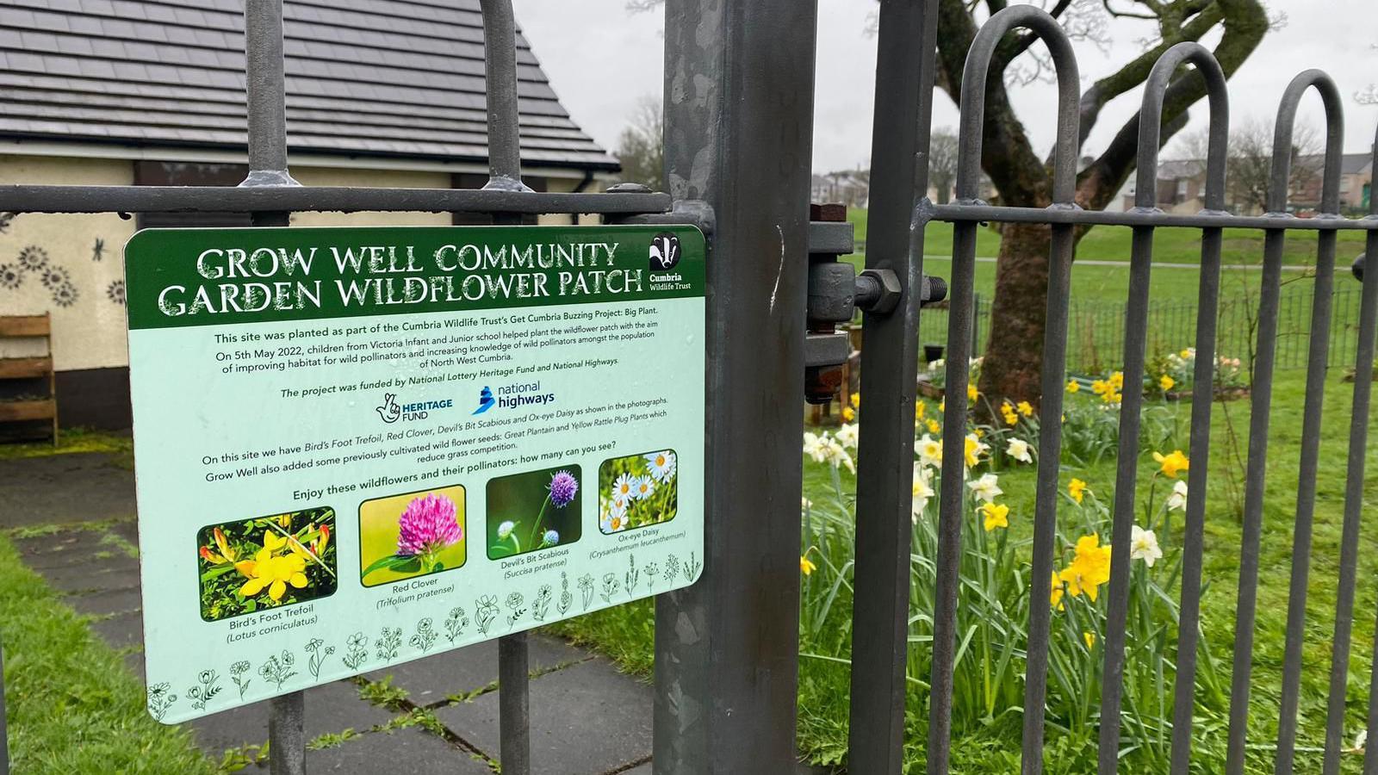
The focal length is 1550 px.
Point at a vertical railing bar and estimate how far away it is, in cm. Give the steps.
Location: (961, 375)
Edge pixels: (944, 772), (1027, 6)
Size in pixels = √((1027 - 944)² + (772 - 6)²) = 770 px
Physical size ≈ 62.0 cm
Depth = focal length · physical size / size in pixels = 1550 · 62.0 / 770 = 124.8 cm
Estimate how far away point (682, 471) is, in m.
1.100
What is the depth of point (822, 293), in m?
1.160
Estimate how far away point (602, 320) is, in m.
1.030
